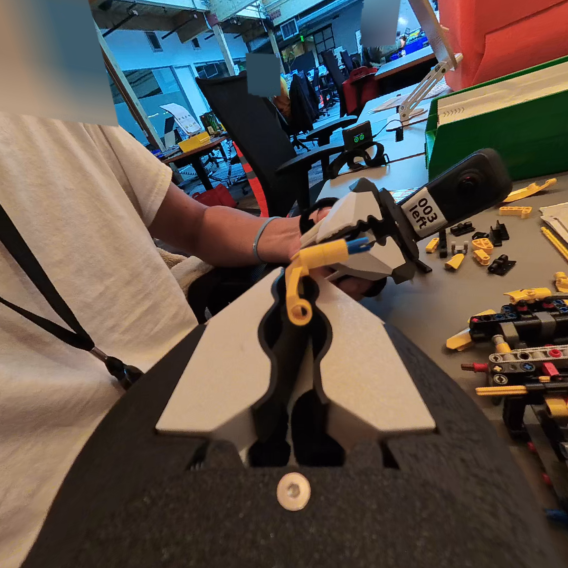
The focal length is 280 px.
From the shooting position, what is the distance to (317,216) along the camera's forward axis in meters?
0.26

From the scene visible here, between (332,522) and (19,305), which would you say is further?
(19,305)

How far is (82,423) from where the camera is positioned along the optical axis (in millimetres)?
248

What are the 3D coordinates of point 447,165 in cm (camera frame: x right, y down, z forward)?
(23.9, -17.0, 40.1)

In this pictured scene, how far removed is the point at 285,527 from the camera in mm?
43

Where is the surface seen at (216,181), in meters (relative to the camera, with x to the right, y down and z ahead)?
(-1.019, -1.554, 4.461)

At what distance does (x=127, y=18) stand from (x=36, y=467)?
7512 mm

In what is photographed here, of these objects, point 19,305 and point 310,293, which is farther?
point 19,305

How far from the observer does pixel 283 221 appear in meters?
0.41

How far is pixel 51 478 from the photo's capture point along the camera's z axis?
0.22m

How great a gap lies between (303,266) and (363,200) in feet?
0.38

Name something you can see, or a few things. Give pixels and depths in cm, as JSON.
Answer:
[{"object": "half-built black-and-yellow model", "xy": [556, 359], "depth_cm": 16.0}]

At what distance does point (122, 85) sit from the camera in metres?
4.98

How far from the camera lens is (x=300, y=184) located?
3.170 feet

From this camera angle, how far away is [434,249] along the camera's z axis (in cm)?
32.9

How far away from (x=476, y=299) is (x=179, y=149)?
409.9cm

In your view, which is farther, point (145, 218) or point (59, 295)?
point (145, 218)

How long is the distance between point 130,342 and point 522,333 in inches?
14.01
